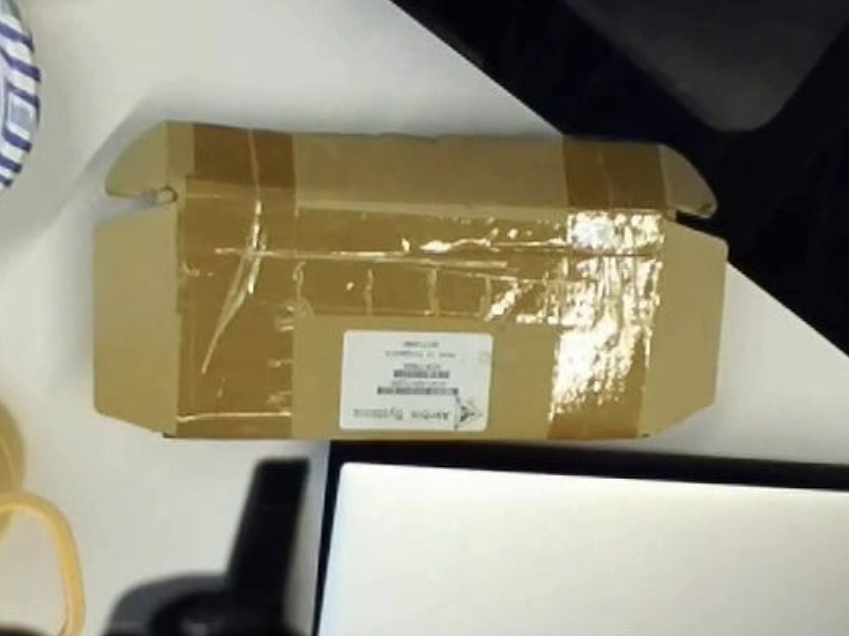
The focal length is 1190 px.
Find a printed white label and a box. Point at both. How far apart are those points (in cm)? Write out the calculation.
Printed white label: at (414, 373), depth ≈ 55.6 cm
Box: at (364, 284), depth ≈ 53.6 cm
Offset across the image ≈ 4.6 cm
Depth offset = 55.6 - 53.6 = 2.0 cm
Total distance = sqrt(offset across the image^2 + depth offset^2) = sqrt(4.6^2 + 2.0^2) = 5.0 cm
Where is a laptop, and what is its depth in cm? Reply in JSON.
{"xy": [651, 617], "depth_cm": 64.9}
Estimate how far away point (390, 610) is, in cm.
61.6
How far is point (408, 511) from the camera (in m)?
0.603
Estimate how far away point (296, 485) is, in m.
0.148
